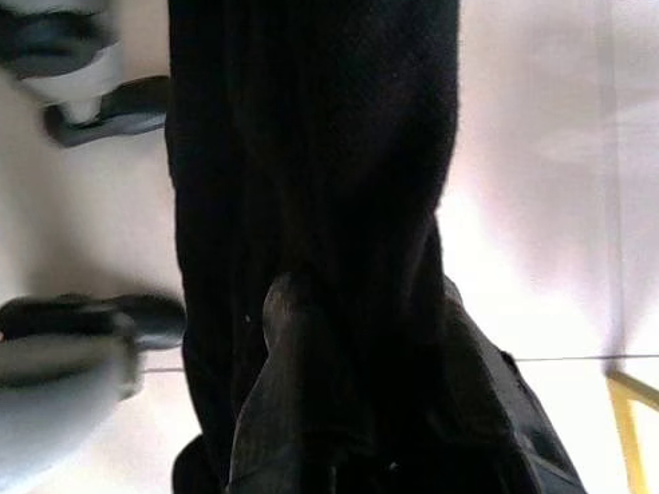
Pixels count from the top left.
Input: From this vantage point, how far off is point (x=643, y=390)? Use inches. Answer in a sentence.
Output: The distance from the camera to point (x=643, y=390) is 28.9 inches.
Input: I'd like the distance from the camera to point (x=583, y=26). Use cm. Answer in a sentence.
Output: The distance between the lens and point (x=583, y=26) is 75.5 centimeters.
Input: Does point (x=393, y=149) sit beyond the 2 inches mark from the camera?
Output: Yep.
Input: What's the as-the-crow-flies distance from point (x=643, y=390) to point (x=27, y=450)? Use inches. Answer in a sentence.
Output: The vector from point (x=643, y=390) to point (x=27, y=450) has a length of 30.0 inches.
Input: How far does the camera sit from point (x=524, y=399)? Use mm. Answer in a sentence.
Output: In this image, the depth of point (x=524, y=399) is roughly 63 millimeters.
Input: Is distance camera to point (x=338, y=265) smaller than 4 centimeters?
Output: Nope.
